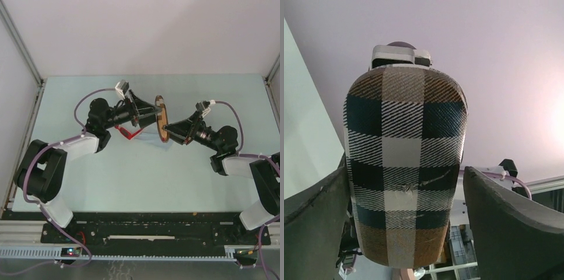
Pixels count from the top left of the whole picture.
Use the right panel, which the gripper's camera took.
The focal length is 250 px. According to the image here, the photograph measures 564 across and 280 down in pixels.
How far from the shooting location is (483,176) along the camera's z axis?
12.3 cm

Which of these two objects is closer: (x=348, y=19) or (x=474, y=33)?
(x=348, y=19)

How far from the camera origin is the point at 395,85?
0.364ft

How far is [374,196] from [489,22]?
0.651 m

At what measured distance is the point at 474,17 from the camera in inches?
25.56

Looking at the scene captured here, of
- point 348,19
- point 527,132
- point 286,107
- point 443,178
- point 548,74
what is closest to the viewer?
point 443,178

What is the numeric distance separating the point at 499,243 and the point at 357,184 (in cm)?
7.6

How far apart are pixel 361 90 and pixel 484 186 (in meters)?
0.069

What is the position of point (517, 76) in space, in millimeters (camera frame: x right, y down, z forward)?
(267, -182, 738)

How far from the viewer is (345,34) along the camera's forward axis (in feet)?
2.105

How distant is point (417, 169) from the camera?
127 mm

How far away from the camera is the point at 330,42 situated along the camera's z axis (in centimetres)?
64.7

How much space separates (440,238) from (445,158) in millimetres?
58

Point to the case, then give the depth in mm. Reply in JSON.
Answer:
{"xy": [405, 116], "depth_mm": 114}

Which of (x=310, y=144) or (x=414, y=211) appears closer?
(x=414, y=211)

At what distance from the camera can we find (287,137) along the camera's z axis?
475 mm

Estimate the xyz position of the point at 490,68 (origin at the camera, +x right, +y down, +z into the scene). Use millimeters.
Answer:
(185, -203, 719)

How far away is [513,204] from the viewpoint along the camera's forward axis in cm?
8.8
